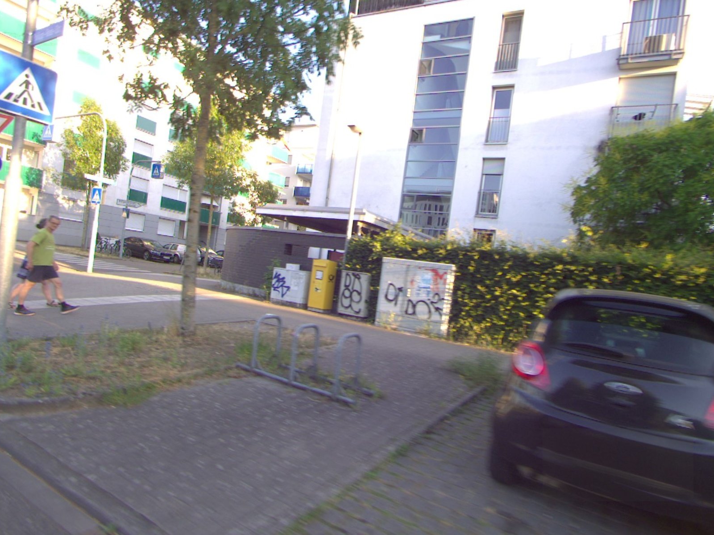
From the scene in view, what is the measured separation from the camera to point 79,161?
26.2 m

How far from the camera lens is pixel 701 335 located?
8.69 feet

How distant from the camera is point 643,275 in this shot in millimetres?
7542

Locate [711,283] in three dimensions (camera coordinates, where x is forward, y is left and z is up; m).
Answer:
(7.05, -5.79, -0.25)

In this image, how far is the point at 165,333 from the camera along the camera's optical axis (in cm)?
660

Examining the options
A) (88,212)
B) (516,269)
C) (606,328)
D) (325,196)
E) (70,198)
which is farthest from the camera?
(70,198)

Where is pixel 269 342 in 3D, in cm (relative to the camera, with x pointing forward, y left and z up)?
(711, 140, -117)

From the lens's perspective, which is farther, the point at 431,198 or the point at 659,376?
the point at 431,198

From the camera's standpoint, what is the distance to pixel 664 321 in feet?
9.20

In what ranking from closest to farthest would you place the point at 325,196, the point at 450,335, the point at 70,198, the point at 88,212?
the point at 450,335
the point at 325,196
the point at 88,212
the point at 70,198

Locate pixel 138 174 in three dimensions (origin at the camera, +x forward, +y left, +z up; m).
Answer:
(36.12, 17.64, 7.19)

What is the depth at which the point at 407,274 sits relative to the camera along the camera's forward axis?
9.74 meters

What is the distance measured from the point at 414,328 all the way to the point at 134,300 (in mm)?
6334

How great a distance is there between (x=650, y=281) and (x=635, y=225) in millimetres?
5788

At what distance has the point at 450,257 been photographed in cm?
951

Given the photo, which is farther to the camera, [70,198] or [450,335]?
[70,198]

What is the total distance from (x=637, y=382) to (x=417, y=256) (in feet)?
24.5

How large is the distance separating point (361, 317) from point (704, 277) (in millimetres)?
6574

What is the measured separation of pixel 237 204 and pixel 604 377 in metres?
39.8

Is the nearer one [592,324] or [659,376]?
[659,376]

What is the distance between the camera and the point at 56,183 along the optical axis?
2760 cm

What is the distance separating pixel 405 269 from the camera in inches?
385

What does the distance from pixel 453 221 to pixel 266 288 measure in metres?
8.66
